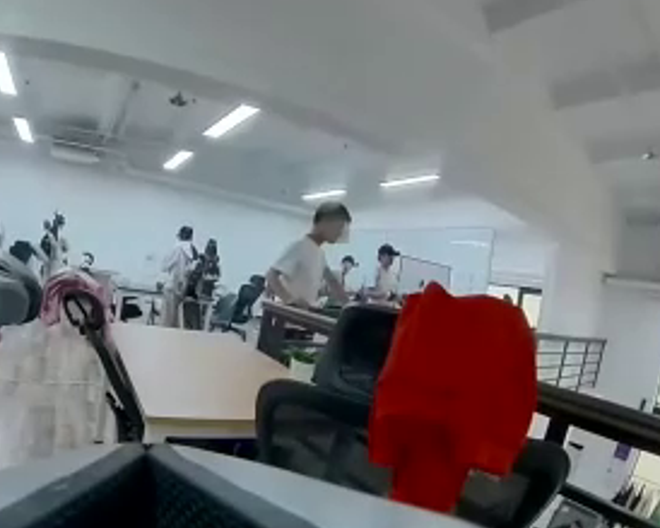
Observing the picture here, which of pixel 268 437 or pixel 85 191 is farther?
pixel 85 191

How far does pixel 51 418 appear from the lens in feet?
5.862

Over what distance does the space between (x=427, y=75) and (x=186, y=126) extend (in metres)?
3.467

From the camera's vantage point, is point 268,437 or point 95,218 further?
point 95,218

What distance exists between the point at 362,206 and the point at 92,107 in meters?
4.960

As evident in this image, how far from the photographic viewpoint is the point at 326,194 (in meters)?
6.563

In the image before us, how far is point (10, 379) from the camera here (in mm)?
2013

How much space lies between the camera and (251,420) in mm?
1088

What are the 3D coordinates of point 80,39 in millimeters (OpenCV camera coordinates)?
(-1102, -1157, 1334)

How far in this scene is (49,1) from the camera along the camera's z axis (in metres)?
1.210

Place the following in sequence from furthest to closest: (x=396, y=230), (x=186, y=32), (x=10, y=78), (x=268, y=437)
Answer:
(x=396, y=230), (x=10, y=78), (x=186, y=32), (x=268, y=437)

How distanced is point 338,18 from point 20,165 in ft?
16.618

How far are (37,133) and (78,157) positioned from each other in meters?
0.816

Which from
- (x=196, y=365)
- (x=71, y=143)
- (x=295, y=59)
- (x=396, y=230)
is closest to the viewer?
(x=196, y=365)

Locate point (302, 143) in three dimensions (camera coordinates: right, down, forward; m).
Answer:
(-0.341, -1.808, 5.559)

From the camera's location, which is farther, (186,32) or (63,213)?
(63,213)

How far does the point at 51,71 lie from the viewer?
10.841 ft

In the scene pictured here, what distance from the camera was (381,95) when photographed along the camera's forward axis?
2.615 m

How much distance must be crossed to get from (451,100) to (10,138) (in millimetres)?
5878

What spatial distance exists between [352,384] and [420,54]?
299.1 centimetres

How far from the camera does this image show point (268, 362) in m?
1.803

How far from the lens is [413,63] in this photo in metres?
2.832

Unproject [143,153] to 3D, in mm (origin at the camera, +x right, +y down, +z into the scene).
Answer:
(-2814, -1828, 5128)
